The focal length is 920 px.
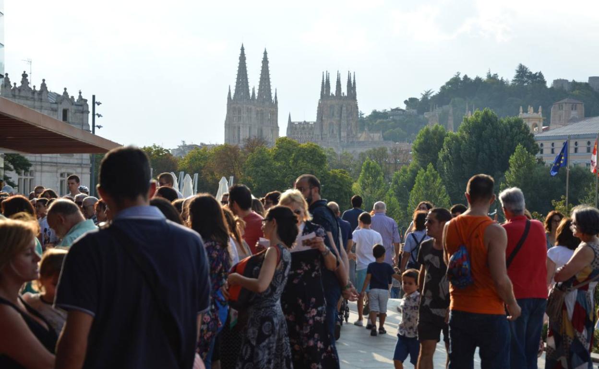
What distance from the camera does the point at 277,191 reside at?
10109 millimetres

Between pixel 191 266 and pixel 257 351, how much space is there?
266cm

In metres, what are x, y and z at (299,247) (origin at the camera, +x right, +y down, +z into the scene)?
(0.00, 0.46, 6.58)

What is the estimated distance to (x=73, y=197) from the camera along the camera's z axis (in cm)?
1229

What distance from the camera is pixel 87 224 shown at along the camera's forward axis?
20.0 ft

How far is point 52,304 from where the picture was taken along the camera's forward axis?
399 cm

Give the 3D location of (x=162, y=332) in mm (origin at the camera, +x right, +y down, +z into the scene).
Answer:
(-511, 554, 3430)

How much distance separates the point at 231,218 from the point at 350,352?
3.94 meters

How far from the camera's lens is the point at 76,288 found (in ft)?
10.6

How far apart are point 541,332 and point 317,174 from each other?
71429mm

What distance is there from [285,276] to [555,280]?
265 centimetres

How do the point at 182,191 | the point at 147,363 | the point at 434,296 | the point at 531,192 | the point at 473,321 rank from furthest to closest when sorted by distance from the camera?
the point at 531,192 → the point at 182,191 → the point at 434,296 → the point at 473,321 → the point at 147,363

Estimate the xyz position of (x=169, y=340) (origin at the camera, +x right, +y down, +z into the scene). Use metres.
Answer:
(-0.49, 0.59, 3.46)

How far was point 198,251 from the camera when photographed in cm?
354

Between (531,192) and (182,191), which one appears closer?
(182,191)

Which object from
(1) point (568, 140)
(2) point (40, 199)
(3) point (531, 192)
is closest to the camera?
(2) point (40, 199)

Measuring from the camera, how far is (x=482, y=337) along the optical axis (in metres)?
6.12

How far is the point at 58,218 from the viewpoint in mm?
6086

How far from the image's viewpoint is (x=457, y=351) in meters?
6.29

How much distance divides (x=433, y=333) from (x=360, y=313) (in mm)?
5377

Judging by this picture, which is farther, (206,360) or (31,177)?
(31,177)

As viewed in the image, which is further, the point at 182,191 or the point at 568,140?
the point at 568,140

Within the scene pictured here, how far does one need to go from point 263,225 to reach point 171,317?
2732 mm
